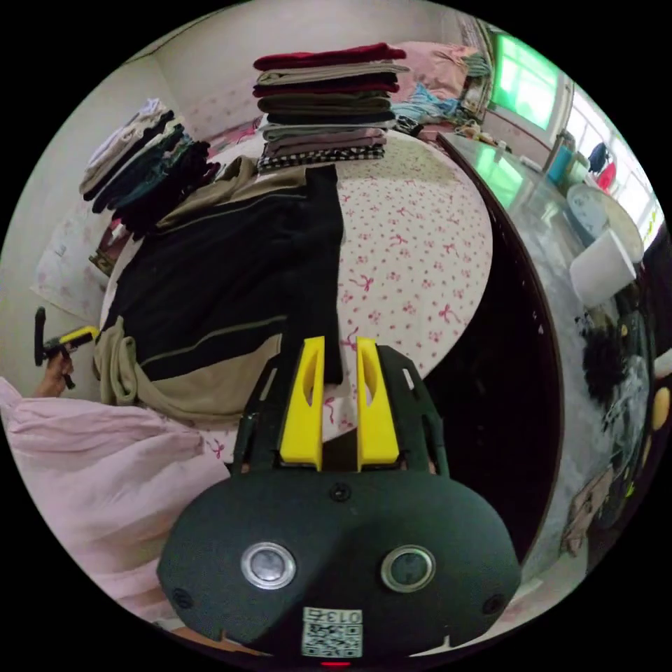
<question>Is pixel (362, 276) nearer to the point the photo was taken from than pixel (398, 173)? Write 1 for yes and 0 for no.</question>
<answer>1</answer>
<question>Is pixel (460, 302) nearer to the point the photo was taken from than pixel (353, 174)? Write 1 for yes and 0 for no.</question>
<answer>1</answer>
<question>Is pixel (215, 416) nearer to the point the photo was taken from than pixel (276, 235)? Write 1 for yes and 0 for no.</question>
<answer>1</answer>
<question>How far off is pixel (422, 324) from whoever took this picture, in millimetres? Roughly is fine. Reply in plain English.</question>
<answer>About 284 mm from the camera.</answer>
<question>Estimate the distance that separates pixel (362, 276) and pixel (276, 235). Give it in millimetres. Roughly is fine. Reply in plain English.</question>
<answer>Straight line: 202 mm.</answer>
